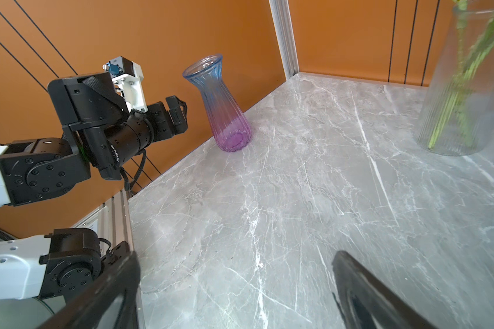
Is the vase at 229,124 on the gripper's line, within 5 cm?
no

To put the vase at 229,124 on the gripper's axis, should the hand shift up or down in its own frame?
down

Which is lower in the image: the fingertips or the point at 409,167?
the fingertips

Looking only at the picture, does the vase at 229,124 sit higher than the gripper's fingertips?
yes

